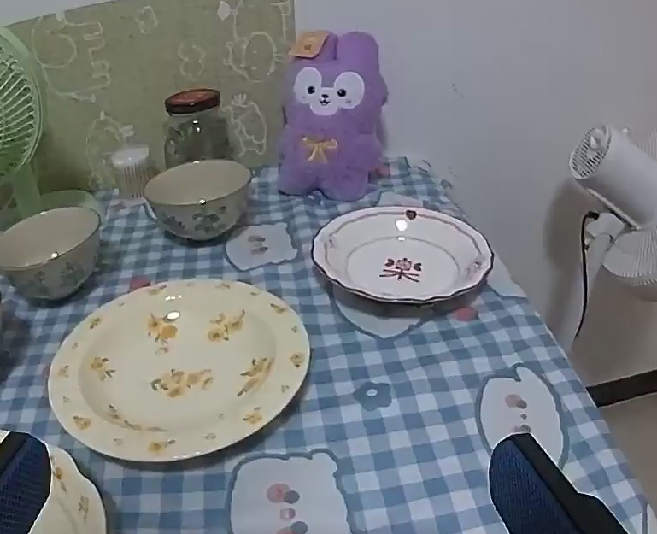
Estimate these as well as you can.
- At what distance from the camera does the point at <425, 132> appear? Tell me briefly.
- About 78.1 cm from the camera.
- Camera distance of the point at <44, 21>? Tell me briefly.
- I'd estimate 59.3 cm.
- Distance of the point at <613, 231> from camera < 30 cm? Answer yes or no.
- No.
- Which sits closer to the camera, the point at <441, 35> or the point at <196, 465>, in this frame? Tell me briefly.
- The point at <196, 465>.
